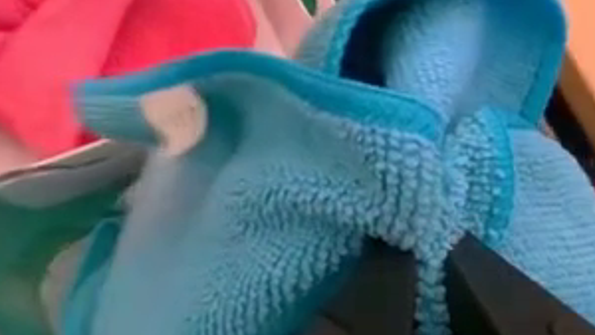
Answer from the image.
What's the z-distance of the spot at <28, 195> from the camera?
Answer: 33 cm
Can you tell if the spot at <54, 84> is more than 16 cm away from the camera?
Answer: yes
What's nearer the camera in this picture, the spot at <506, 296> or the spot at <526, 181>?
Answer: the spot at <506, 296>
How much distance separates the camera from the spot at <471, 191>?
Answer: 10 cm
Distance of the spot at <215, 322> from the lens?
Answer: 11 cm
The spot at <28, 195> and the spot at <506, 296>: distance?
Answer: 30 cm
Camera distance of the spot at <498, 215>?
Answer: 10 cm
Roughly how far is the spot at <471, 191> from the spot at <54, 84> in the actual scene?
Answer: 27 cm
